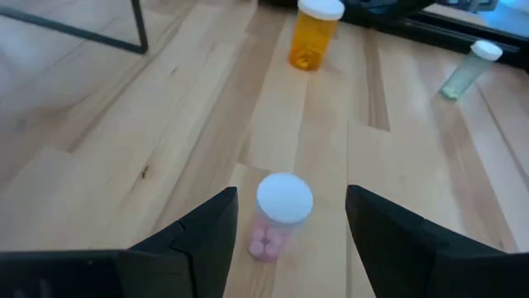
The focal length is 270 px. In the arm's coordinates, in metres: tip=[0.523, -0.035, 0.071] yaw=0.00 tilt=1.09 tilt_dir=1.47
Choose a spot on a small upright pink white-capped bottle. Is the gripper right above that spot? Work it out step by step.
Small upright pink white-capped bottle: at (280, 216)
Going straight down, the gripper lands at: (284, 213)
Offset right in the image ≈ -0.002 m
Offset up in the image ≈ -0.002 m
Image right, in the arm's axes = (cos(yaw), sin(yaw)) = (cos(0.00), sin(0.00)) = (1.000, 0.000)
Image up, in the arm's axes = (-sin(yaw), cos(yaw)) = (0.000, 1.000)
Move = offset right * image right + offset up * image up = -0.002 * (1.000, 0.000) + (-0.002) * (0.000, 1.000) = (-0.002, -0.002) m
New position = tip + move = (0.523, -0.035) + (-0.002, -0.002) = (0.521, -0.037) m
Length of the move = sqrt((-0.002)^2 + (-0.002)^2) = 0.003 m
Lined up (within 0.02 m)? 0.003 < 0.02, so yes
